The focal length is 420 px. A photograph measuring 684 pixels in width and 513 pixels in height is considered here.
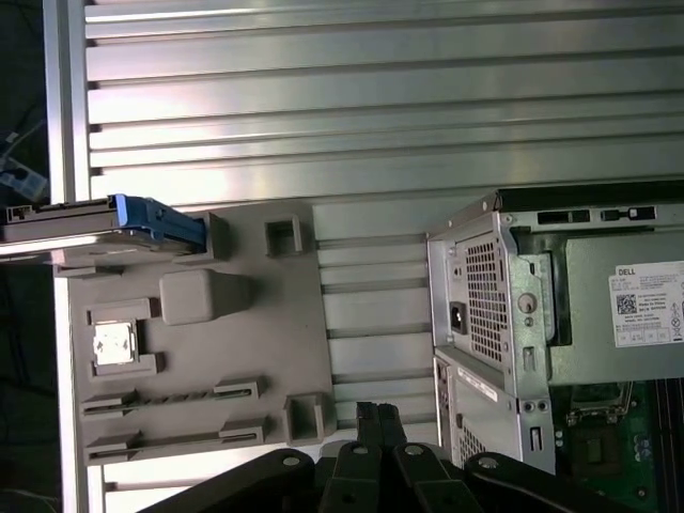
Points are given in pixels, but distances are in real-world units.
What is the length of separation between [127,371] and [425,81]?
36.2cm

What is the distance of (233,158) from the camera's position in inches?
14.82

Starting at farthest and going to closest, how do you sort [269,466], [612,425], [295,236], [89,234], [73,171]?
[73,171] → [612,425] → [295,236] → [89,234] → [269,466]

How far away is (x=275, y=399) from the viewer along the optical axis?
36.3 cm

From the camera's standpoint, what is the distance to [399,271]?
0.374 meters

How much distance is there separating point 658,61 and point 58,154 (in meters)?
0.551

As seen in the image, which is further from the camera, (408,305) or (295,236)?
(408,305)

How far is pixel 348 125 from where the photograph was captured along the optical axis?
0.378 metres

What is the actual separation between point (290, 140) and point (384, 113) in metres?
0.088

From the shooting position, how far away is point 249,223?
36.8 centimetres

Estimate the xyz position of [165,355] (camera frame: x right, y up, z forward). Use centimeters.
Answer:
(-15.2, -8.1, 36.2)

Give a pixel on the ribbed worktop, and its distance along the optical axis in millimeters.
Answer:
(374,107), 379 millimeters

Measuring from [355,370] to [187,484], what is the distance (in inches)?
6.94

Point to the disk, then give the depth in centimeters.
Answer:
(74, 224), 22.0 centimeters

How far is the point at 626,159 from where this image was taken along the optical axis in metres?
0.379

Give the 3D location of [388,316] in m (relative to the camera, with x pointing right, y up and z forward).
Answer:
(0.041, -0.049, 0.372)

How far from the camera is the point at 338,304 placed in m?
0.372

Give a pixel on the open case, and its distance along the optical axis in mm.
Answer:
(533, 321), 203 mm

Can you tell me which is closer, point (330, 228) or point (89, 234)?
point (89, 234)

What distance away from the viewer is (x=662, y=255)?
0.219 m

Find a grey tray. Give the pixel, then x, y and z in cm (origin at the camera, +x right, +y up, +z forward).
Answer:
(191, 354), at (-12.9, -8.0, 36.3)
